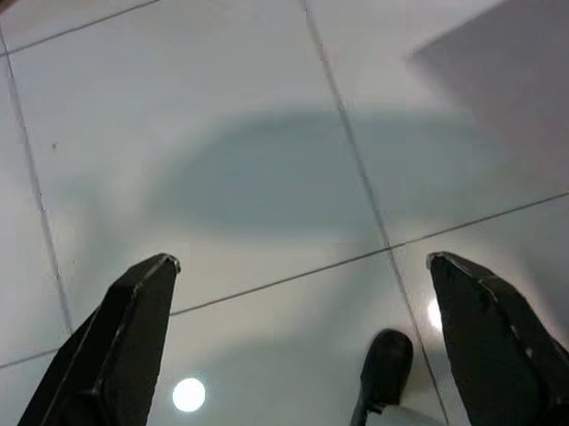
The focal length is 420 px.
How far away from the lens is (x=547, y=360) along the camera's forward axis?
71 millimetres

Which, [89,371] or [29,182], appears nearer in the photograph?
[89,371]

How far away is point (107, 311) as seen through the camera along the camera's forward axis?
0.081 metres

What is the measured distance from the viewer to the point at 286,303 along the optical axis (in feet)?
2.119

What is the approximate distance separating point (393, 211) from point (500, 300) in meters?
0.598

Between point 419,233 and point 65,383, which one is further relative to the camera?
point 419,233

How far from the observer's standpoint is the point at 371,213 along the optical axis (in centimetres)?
66.5

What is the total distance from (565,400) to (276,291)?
1.952 ft

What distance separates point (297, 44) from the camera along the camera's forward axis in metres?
0.730

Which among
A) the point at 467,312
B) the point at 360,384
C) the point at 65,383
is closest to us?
the point at 65,383

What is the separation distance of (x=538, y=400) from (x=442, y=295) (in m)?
0.041

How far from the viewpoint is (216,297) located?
657 millimetres

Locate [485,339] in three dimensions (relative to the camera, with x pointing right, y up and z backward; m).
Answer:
(0.040, -0.026, -0.084)

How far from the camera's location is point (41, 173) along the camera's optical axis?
28.62 inches

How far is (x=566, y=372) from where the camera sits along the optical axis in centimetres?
6.9

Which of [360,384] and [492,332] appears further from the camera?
[360,384]

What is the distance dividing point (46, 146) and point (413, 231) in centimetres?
64.3

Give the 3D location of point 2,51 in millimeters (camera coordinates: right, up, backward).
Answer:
(-517, 297, -768)

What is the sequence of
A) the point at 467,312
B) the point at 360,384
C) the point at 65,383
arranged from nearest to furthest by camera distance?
the point at 65,383, the point at 467,312, the point at 360,384

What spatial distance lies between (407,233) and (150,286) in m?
0.608

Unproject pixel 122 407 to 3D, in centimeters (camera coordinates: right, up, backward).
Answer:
(-2.9, -3.5, -7.3)

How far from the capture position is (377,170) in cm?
68.1

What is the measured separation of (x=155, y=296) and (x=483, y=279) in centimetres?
7.0
